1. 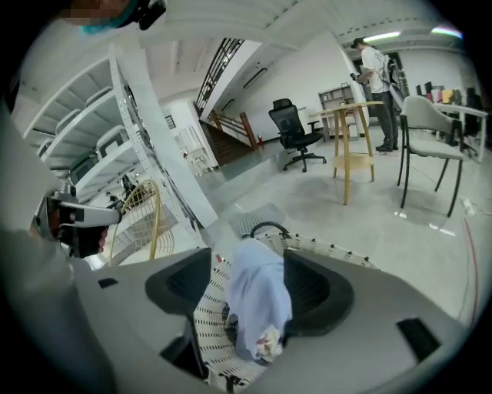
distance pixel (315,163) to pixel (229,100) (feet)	16.1
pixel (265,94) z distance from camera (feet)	10.8
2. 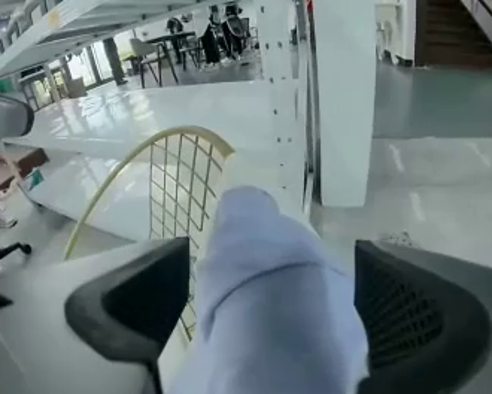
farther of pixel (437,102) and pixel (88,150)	pixel (437,102)
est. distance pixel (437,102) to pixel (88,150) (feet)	6.4
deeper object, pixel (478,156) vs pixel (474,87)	pixel (474,87)
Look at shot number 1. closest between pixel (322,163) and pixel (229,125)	pixel (322,163)
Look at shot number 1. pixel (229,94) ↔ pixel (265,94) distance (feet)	5.5
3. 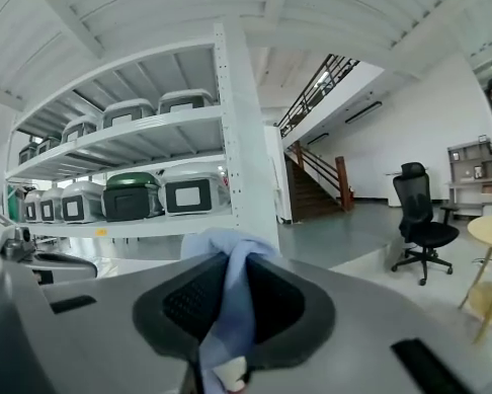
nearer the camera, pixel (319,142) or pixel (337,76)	pixel (337,76)
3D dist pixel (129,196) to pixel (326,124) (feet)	17.3
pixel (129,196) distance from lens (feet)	2.1
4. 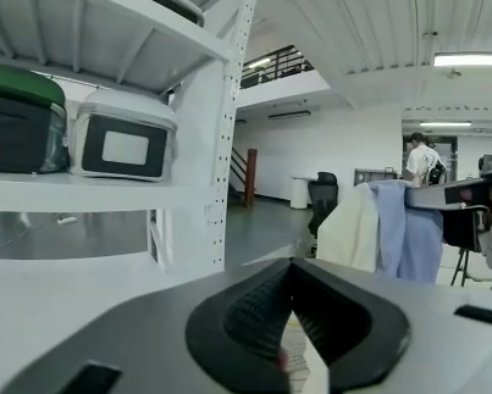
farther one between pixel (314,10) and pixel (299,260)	pixel (314,10)
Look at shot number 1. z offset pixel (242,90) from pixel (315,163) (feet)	6.9
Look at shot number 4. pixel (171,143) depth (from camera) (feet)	1.8
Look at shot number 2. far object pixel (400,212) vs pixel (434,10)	pixel (434,10)
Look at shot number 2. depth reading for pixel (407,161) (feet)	3.2
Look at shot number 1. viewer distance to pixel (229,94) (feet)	12.9
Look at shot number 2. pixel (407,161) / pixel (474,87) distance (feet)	4.2
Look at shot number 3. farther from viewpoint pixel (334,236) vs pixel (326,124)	pixel (326,124)
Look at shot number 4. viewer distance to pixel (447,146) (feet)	10.3
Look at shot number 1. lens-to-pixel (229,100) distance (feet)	14.0
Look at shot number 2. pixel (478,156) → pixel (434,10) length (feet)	10.3
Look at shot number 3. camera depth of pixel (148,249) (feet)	8.0
